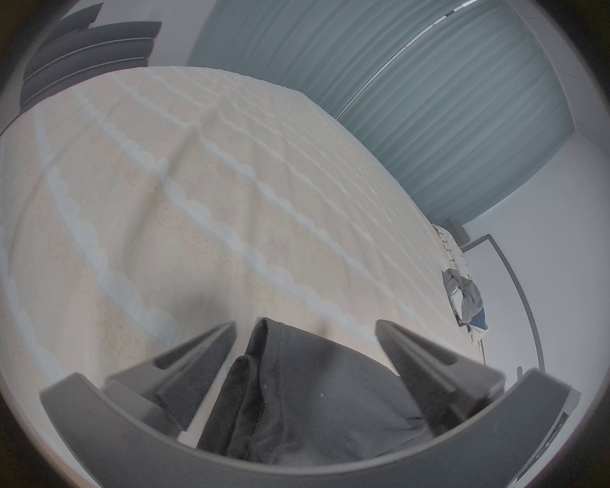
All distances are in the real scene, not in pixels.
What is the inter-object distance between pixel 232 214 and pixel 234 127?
0.166m

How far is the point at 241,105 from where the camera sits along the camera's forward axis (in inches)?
10.03

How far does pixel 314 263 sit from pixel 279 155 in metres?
0.172

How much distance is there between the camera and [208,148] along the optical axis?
0.152 m

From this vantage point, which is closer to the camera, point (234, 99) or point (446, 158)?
point (234, 99)

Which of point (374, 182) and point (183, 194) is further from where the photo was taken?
point (374, 182)

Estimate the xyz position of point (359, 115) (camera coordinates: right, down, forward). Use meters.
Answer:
(0.455, -1.070, 1.110)

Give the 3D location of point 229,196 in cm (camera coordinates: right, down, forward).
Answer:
(-7.0, -4.4, 14.1)

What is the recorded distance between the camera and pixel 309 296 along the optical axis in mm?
141

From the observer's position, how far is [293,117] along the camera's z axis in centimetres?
38.8

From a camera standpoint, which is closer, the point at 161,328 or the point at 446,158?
the point at 161,328

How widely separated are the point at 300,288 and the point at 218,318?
7.0cm

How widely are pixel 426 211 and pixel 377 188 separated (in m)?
1.506

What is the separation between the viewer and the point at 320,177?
0.271 meters

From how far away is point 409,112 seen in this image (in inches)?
38.33

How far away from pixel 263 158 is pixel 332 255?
0.155m

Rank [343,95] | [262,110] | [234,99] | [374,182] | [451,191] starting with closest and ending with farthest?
[234,99]
[262,110]
[374,182]
[343,95]
[451,191]

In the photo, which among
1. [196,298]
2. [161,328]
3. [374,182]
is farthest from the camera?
[374,182]

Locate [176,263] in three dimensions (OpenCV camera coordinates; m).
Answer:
(-0.083, 0.012, 0.090)

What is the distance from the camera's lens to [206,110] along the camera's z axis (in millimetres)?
181

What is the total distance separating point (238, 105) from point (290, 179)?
218mm

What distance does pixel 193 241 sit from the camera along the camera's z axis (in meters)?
0.103

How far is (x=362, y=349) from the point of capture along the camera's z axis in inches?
5.70
